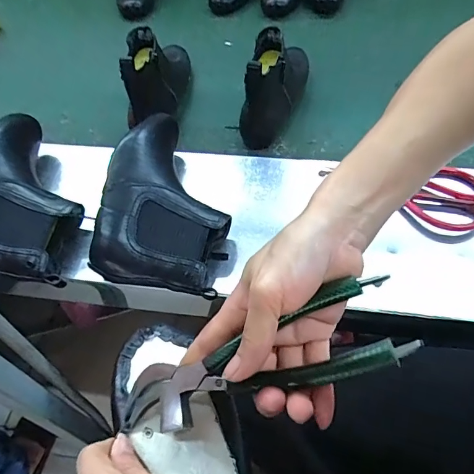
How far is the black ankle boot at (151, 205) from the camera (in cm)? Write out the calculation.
Endpoints: (172, 116), (135, 285)
True size ≈ 21.8 cm
Size in pixels = √((172 − 135)² + (285 − 116)²) = 173 px
Focal length ≈ 410 px
Distance from the camera = focal length × true size / size in pixels = 410 × 21.8 / 173 = 51.7 cm
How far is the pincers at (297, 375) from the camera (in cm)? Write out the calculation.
Endpoints: (161, 421), (421, 340)
True size ≈ 17.1 cm
Size in pixels = √((421 − 161)² + (421 − 340)²) = 272 px
Distance from the camera = focal length × true size / size in pixels = 410 × 17.1 / 272 = 25.8 cm
